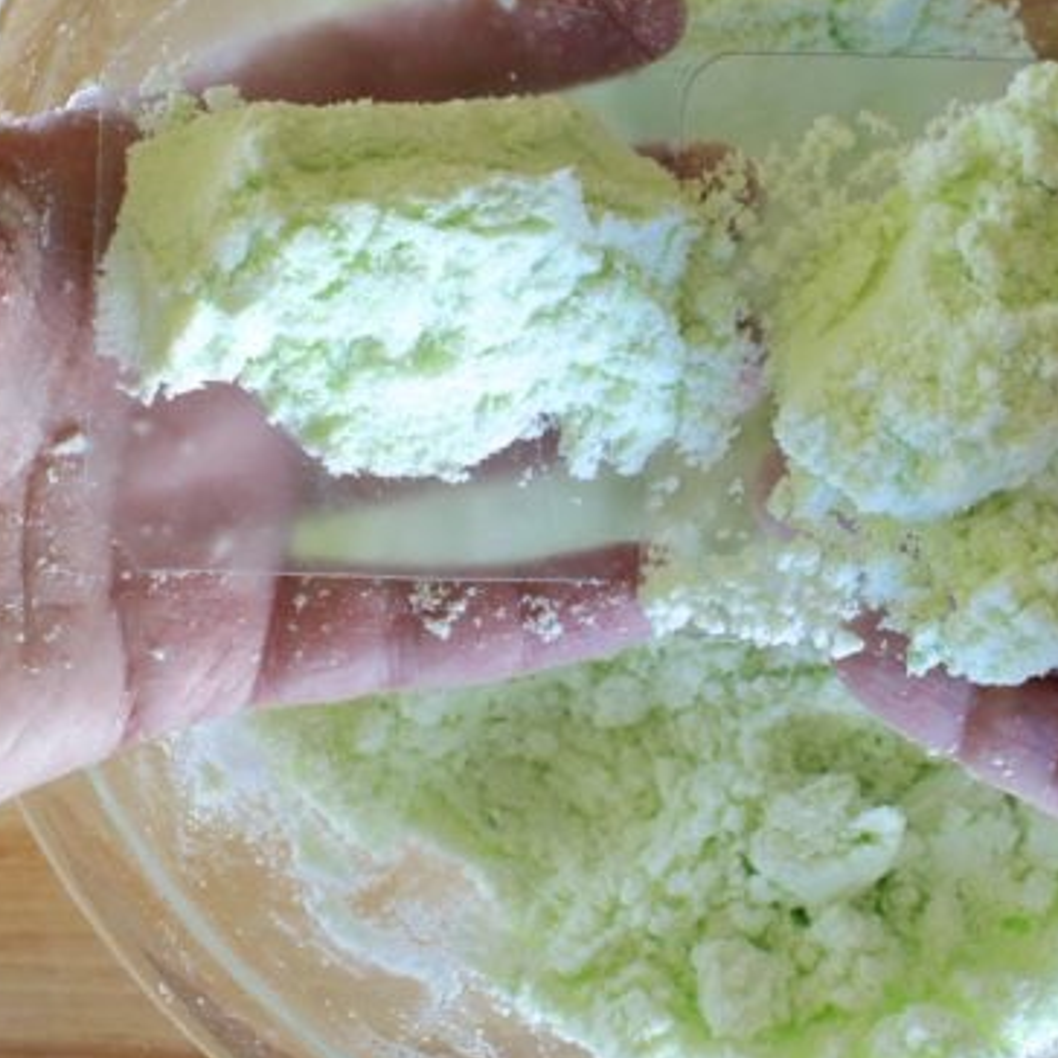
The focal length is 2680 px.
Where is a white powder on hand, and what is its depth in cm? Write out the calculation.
Pixel: (425, 283)
Opposite edges: (117, 231), (745, 341)
Apparent span = √((745 − 117)² + (341 − 231)²) = 638 px
Real span ≈ 7.7 cm
Distance = focal length × real span / apparent span = 2680 × 7.7 / 638 = 32.3 cm
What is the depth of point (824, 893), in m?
0.371
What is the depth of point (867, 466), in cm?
32.9
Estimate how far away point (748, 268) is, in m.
0.344
